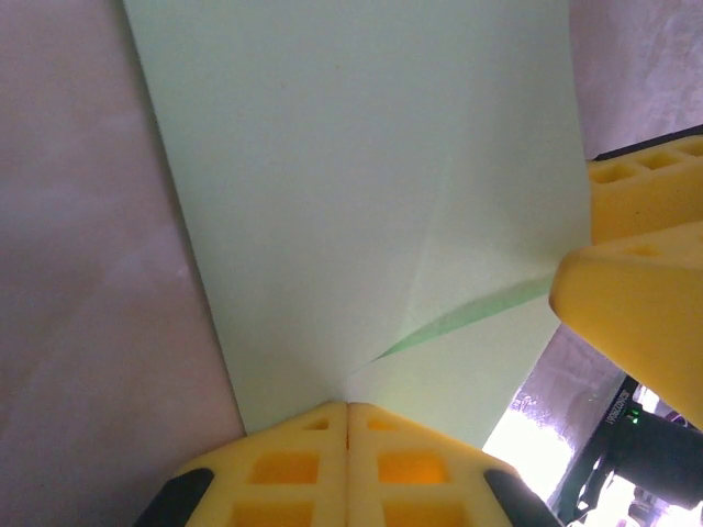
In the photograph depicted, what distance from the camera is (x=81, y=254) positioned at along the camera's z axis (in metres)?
0.050

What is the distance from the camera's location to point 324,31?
0.213 ft

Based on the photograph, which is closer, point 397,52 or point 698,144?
point 397,52

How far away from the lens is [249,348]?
0.071m

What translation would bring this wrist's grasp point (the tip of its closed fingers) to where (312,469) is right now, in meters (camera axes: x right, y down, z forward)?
(-0.006, -0.001, -0.023)

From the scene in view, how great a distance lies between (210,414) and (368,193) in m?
0.047

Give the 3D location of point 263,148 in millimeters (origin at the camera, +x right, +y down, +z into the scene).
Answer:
(-12, -17, 63)

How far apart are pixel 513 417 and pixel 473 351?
7.5cm

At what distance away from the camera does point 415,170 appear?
0.089 meters

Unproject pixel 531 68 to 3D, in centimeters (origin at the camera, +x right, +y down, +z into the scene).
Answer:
(4.9, -5.2, 11.2)

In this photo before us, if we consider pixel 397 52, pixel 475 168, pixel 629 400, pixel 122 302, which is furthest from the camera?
pixel 629 400

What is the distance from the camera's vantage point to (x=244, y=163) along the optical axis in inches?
2.42

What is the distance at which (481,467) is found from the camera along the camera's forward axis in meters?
0.064

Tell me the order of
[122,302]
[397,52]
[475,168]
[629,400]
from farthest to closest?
[629,400]
[475,168]
[397,52]
[122,302]

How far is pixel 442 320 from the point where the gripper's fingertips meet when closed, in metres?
0.036

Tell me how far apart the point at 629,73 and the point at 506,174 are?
0.353 ft

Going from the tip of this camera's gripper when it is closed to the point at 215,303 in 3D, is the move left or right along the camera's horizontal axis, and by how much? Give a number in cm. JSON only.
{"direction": "left", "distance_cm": 2.0}

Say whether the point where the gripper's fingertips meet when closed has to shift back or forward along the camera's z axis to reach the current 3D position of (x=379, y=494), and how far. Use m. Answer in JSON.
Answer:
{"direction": "back", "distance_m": 0.036}

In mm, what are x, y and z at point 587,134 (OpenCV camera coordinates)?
(88, -48, 156)

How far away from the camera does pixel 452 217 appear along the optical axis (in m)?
0.102

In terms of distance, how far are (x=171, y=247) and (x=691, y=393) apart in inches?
3.58

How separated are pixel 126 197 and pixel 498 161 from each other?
0.089m

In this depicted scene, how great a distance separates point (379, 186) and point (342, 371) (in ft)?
0.125

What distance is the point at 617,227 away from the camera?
11.3 centimetres

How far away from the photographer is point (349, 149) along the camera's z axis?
0.075 m

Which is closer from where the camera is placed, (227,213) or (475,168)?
(227,213)

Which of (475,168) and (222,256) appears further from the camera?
(475,168)
